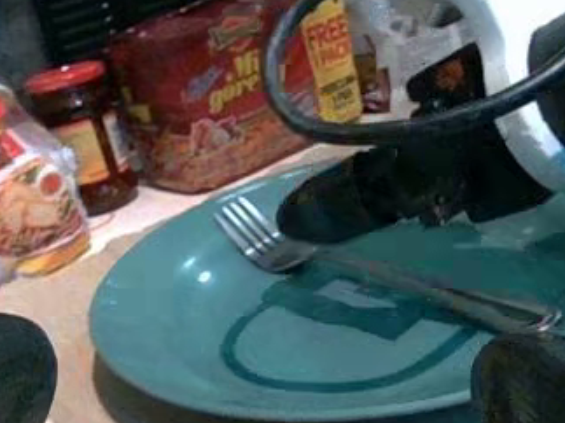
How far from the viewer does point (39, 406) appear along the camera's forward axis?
0.09 m

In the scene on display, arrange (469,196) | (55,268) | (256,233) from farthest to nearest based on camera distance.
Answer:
(55,268) > (256,233) > (469,196)

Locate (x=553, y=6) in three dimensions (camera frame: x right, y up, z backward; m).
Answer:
(0.080, 0.060, -0.227)

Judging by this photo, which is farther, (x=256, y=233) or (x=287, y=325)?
(x=256, y=233)

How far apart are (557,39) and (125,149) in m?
0.36

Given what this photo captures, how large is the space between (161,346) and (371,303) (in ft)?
0.29

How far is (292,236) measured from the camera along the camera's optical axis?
29.7 cm

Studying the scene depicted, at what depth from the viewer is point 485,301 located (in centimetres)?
27.1

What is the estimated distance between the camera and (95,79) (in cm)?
49.8

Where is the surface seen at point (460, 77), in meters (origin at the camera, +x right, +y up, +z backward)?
(0.057, 0.042, -0.240)

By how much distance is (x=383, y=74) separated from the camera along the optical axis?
1.888ft

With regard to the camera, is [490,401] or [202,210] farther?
[202,210]

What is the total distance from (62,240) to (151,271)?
127 millimetres

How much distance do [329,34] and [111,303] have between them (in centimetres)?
31.9

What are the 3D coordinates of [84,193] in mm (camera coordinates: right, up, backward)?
(-142, 13, -502)

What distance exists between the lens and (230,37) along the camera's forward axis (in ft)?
1.62

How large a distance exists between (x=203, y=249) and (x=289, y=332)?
3.15 inches

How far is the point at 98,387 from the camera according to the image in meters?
0.29

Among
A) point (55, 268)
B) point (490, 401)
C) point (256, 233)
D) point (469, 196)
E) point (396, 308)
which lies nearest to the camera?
point (490, 401)

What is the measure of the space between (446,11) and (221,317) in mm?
154

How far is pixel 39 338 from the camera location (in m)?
0.09

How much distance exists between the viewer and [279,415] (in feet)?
0.65

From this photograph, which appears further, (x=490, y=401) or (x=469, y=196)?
(x=469, y=196)
